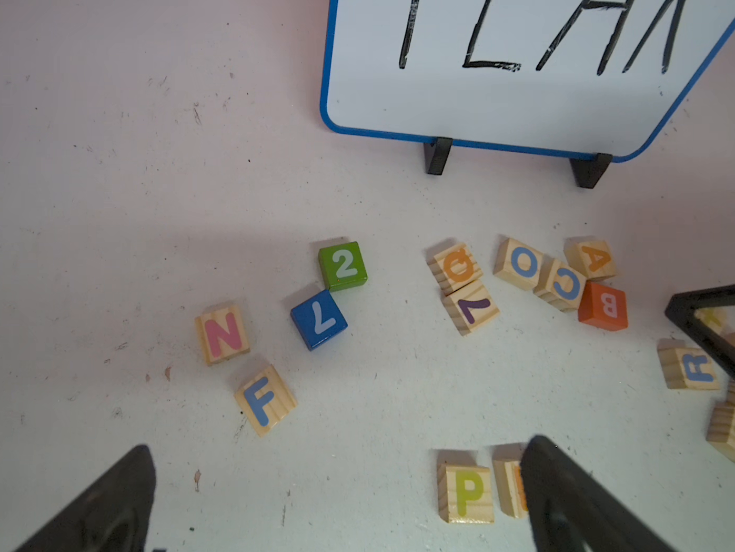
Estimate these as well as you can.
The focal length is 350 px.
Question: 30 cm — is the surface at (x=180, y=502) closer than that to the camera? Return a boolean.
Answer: True

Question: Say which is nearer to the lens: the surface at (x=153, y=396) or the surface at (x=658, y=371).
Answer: The surface at (x=153, y=396)

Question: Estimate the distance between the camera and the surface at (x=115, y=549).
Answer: 7.8 cm

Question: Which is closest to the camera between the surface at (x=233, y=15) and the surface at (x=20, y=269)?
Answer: The surface at (x=20, y=269)

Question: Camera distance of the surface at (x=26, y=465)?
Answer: 18.2 cm

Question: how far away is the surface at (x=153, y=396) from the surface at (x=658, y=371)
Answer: 37.8 cm

